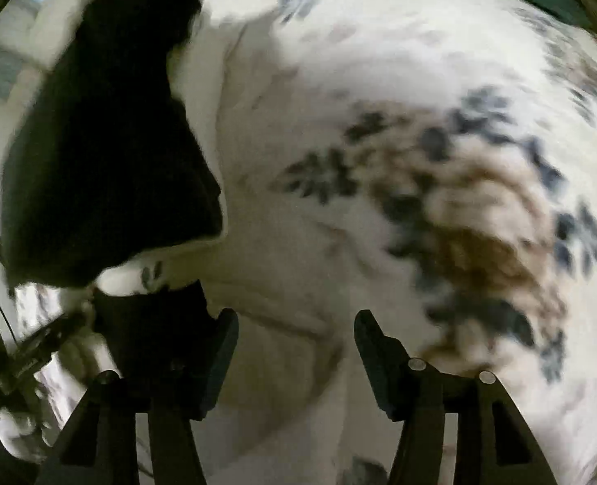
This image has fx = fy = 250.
Query: Camera distance of the spot at <252, 214>? Reply in plain English.
Result: The spot at <252, 214> has a depth from the camera of 7.4 inches.
Query: What distance separates the spot at <298, 364> from the camera? Reply in plain English.
Result: The spot at <298, 364> is at a depth of 6.5 inches.
Query: the depth at the spot at <263, 227>? Reply in plain English.
Result: From the lens, the spot at <263, 227> is about 7.3 inches away.
Query: Camera distance of the spot at <496, 218>? Reply in plain English.
Result: From the lens, the spot at <496, 218> is about 5.3 inches away.
